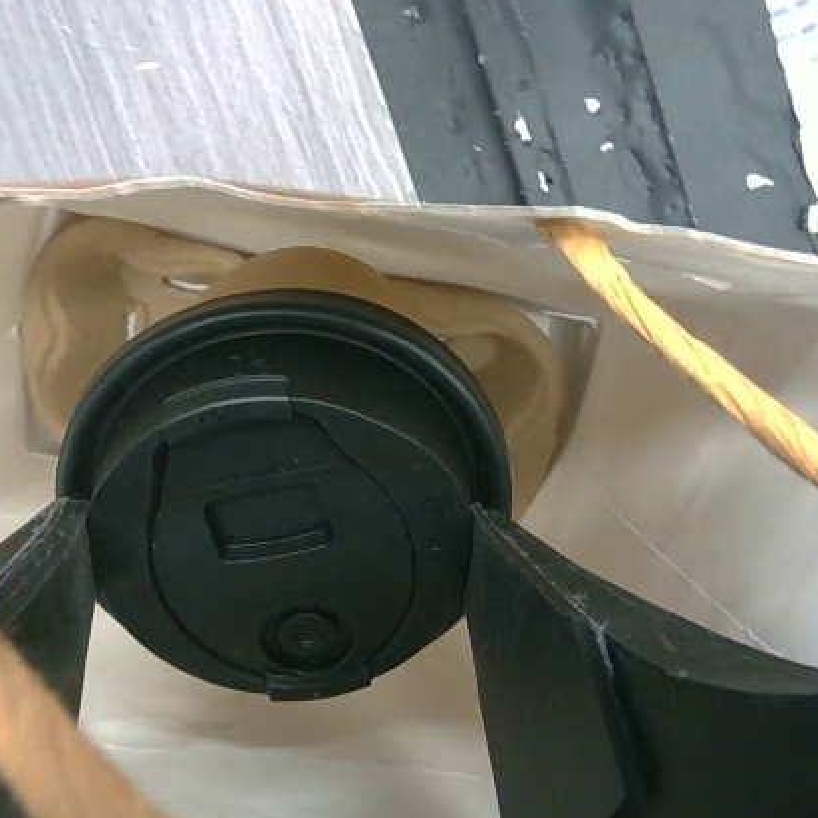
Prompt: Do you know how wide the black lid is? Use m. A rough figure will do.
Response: 0.08 metres.

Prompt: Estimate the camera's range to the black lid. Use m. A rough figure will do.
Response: 0.13 metres.

